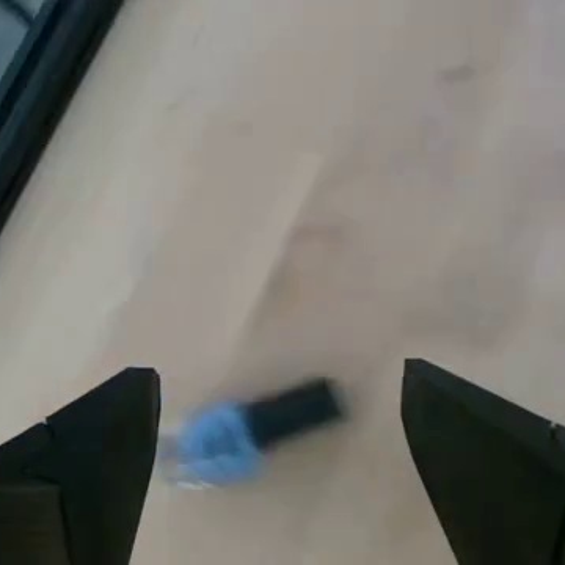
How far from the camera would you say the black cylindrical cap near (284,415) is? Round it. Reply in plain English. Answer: The distance from the camera to the black cylindrical cap near (284,415) comes out to 16 centimetres.
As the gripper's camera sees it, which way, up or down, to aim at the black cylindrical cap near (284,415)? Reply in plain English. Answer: For pointing at the black cylindrical cap near (284,415), the required shift in the wrist image is down.
